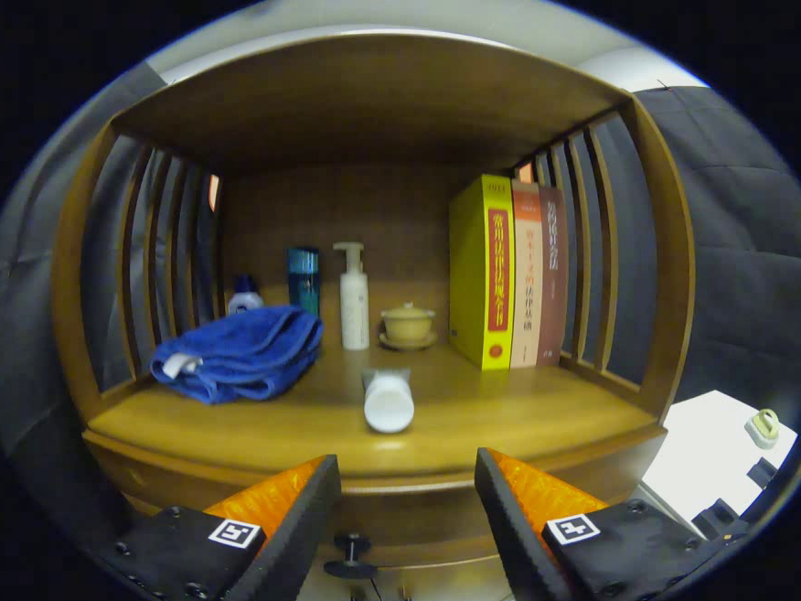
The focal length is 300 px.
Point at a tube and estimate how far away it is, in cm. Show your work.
Pixel: (389, 401)
Edge pixels: (364, 401), (412, 401)
Size in pixels = 412 - 364 = 48 px
Actual size: about 3.5 cm
Depth = focal length * actual size / size in pixels = 300 * 3.5 / 48 = 21.9 cm
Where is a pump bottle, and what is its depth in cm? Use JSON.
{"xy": [354, 296], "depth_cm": 44.5}
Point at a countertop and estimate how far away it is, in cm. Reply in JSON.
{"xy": [509, 416], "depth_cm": 23.6}
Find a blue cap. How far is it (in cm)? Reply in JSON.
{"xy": [244, 296], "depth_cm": 42.8}
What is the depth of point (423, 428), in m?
0.223
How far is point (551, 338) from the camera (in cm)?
35.6
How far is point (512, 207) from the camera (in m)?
0.312
